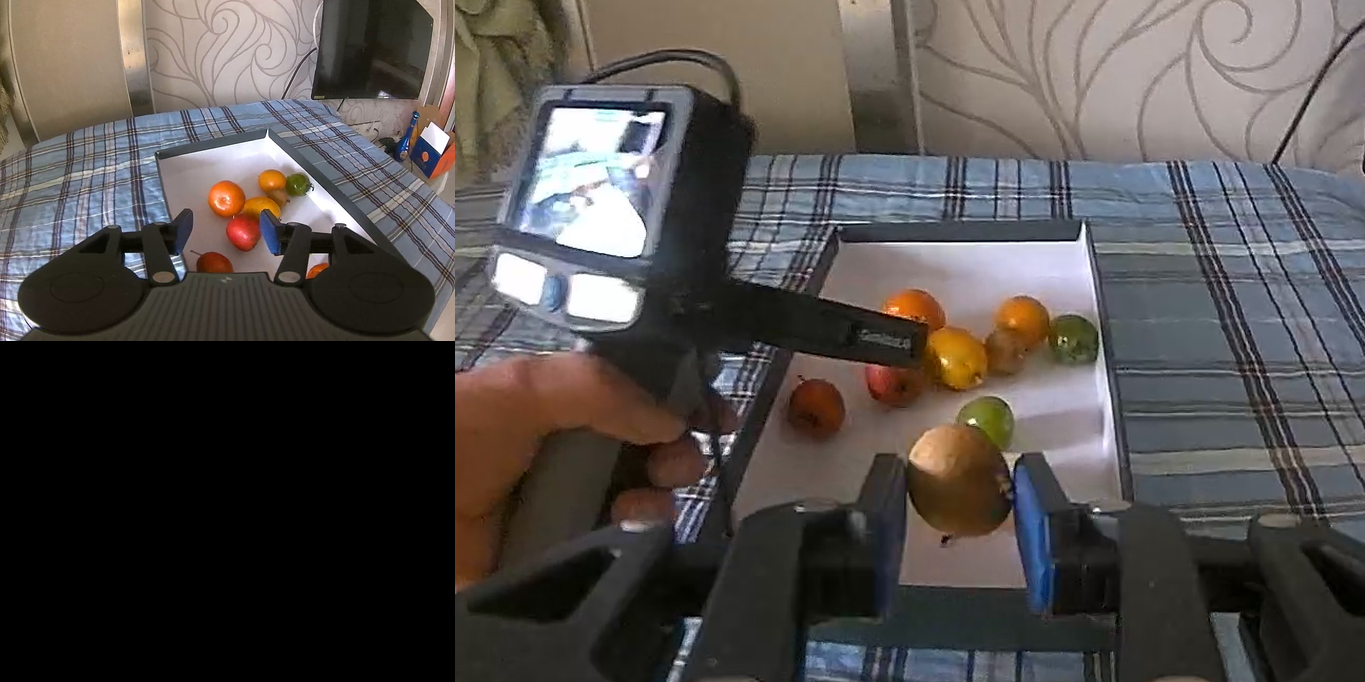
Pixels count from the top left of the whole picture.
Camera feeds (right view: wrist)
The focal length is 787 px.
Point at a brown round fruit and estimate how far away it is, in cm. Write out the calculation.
Pixel: (958, 493)
Endpoints: (951, 424), (962, 537)
Apparent span = √((962 − 951)² + (537 − 424)²) = 114 px
True span ≈ 2.0 cm
Distance = focal length × true span / apparent span = 787 × 2.0 / 114 = 13.8 cm
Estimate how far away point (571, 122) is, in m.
0.225
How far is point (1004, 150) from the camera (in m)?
0.815
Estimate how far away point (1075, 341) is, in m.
0.431
